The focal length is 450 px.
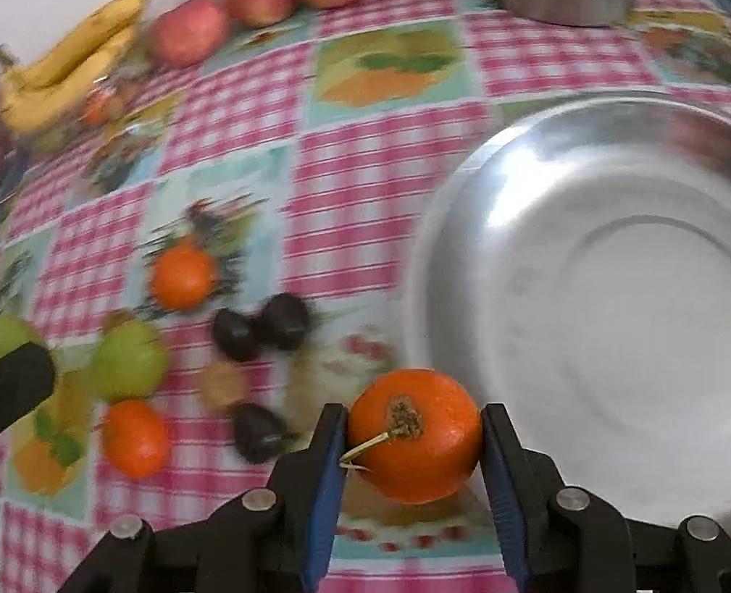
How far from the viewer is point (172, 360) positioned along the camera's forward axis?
229 mm

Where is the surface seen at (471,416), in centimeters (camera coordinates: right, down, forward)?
(2.6, 3.0, 10.7)

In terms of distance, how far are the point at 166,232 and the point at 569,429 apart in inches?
10.38

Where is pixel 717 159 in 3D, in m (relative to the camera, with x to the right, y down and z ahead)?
(0.184, -0.075, 0.173)

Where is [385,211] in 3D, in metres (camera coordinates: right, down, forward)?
(0.010, -0.044, 0.230)

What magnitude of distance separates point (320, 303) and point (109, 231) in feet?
0.668

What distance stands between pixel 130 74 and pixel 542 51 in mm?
382

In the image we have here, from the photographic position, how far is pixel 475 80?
0.258m

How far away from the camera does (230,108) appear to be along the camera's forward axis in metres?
0.316

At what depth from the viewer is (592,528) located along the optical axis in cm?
6.3

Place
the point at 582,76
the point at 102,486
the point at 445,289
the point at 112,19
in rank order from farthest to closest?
the point at 112,19
the point at 582,76
the point at 102,486
the point at 445,289

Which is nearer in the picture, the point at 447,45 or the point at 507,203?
the point at 507,203

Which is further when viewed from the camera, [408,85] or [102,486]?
[408,85]

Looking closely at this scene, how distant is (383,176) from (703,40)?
28.6 centimetres

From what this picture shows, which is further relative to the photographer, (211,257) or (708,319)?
(211,257)

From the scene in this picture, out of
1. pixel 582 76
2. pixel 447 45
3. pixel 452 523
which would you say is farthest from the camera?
pixel 447 45

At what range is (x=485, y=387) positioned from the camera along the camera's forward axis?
172 mm

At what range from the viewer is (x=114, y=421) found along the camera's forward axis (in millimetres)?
184

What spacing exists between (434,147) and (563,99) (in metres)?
0.079

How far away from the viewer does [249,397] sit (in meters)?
0.206

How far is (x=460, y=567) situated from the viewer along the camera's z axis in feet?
0.482

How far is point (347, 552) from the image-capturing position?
0.529 feet

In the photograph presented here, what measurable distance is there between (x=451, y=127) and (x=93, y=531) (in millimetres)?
317
